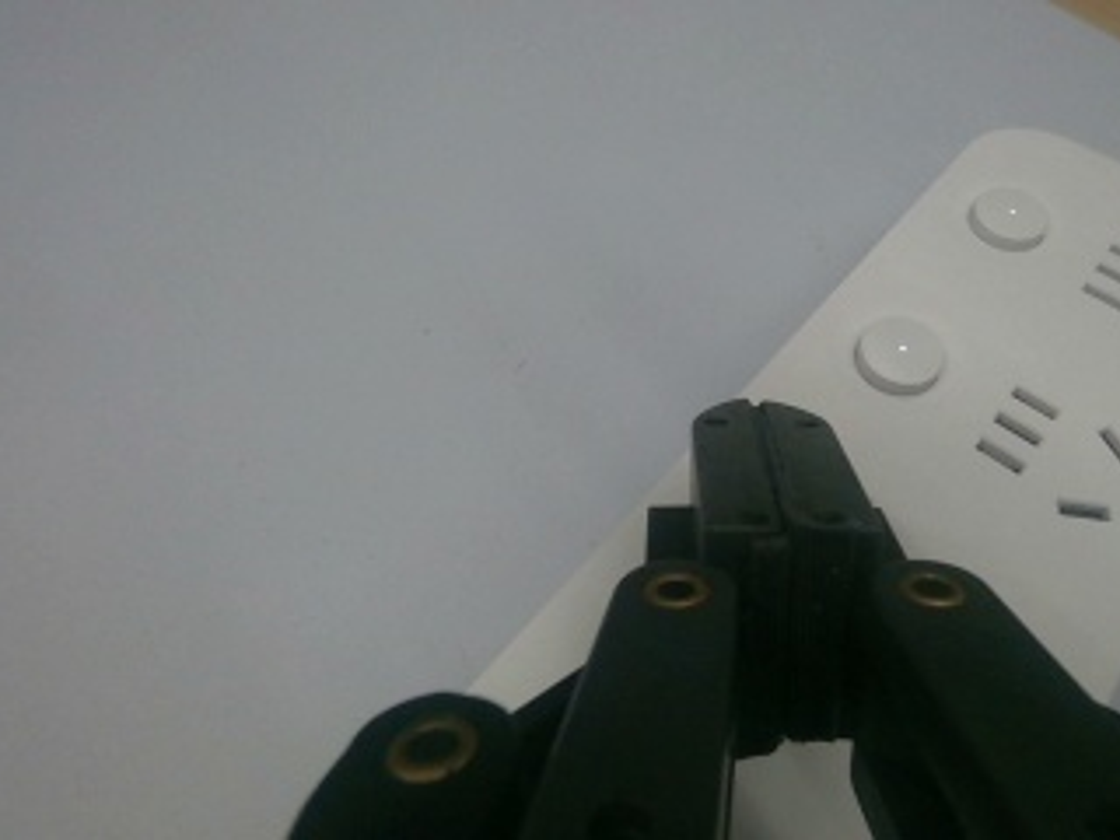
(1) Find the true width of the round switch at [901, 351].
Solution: roughly 1.5 cm
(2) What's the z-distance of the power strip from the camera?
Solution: roughly 13.1 cm
